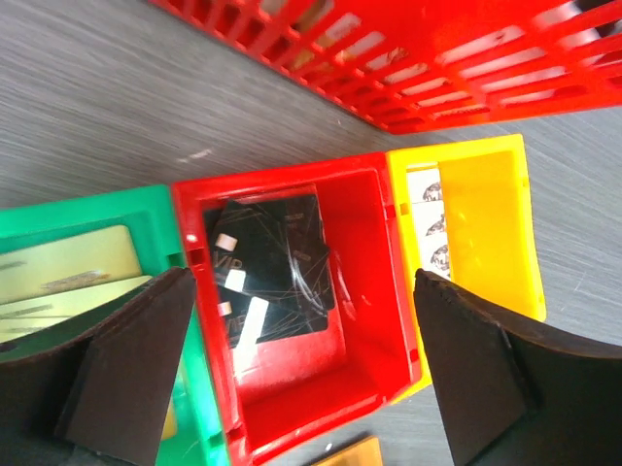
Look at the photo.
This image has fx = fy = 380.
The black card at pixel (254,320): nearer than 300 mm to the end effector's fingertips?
yes
